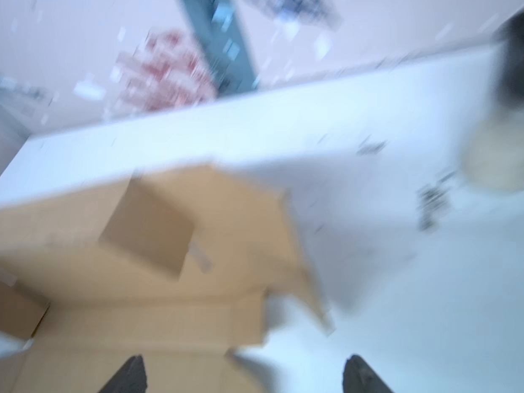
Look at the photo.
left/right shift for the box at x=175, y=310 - 7.4 cm to the left
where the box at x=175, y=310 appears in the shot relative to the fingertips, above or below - above
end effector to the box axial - 16.8 cm
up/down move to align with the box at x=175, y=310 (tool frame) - 14.6 cm down
